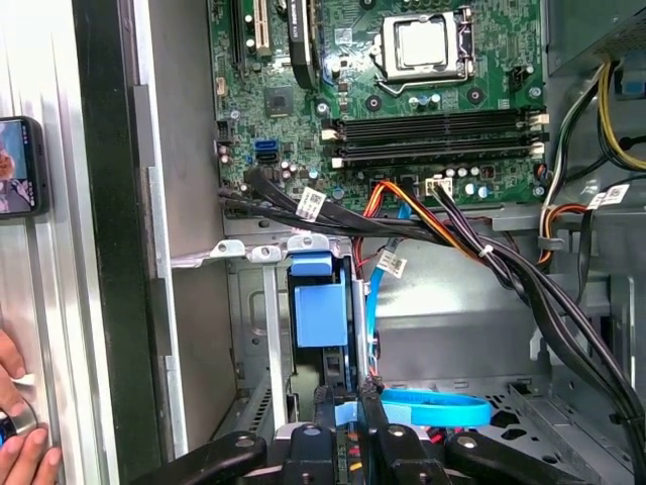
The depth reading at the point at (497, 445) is 106 millimetres.
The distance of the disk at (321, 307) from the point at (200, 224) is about 125 millimetres.
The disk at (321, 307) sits 167 millimetres from the camera.
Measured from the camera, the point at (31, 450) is 336 millimetres away.
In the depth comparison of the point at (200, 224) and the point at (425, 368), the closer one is the point at (200, 224).
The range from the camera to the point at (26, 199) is 320 millimetres.
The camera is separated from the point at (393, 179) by 292 millimetres.
